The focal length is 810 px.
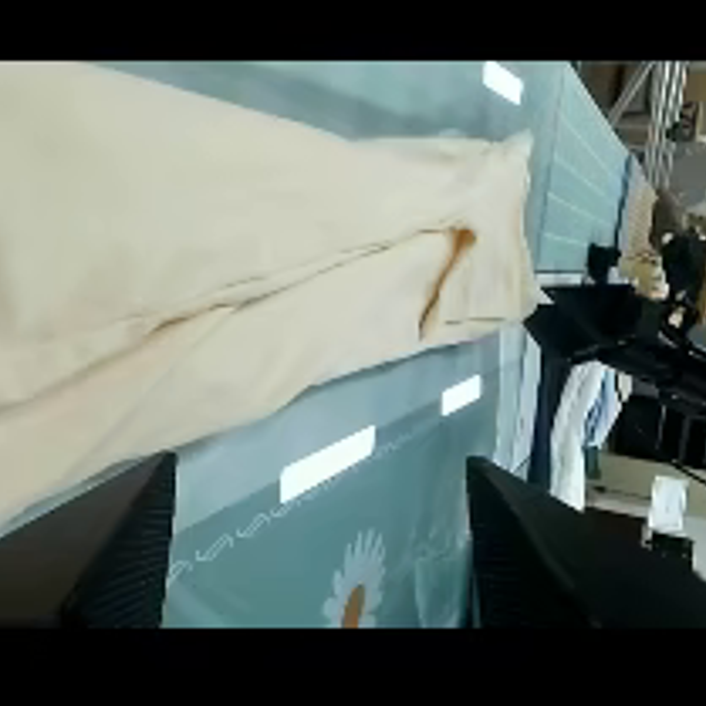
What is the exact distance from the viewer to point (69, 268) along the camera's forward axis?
0.27 metres

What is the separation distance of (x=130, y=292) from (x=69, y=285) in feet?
0.10

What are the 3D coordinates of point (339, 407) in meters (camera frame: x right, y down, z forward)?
(-0.008, 0.033, 0.495)

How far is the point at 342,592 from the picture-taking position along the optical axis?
54.5 centimetres

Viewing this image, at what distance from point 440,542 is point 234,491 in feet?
1.33

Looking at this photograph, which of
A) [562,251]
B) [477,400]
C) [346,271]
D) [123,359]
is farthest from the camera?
[562,251]

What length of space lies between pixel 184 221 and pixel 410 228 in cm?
21.8

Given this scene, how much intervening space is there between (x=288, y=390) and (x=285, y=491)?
71mm

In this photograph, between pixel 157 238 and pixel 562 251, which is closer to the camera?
pixel 157 238

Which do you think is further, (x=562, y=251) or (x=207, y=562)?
(x=562, y=251)

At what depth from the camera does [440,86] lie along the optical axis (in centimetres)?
57.4

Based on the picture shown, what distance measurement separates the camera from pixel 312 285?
1.398ft

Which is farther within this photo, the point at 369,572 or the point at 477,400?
the point at 477,400

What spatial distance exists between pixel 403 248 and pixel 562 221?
2.106ft

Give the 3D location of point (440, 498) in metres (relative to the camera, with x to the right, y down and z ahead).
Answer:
(0.079, 0.132, 0.736)

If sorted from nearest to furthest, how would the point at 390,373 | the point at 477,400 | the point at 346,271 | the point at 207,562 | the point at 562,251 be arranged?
the point at 207,562 → the point at 346,271 → the point at 390,373 → the point at 477,400 → the point at 562,251

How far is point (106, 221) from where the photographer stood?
27.8cm

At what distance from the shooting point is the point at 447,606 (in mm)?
816

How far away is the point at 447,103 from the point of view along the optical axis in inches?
23.35

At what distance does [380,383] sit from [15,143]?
348mm

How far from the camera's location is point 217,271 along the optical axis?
13.64 inches

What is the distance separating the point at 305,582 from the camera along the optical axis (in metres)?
0.48

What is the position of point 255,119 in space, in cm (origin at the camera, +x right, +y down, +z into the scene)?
(-4.3, -10.3, 35.8)
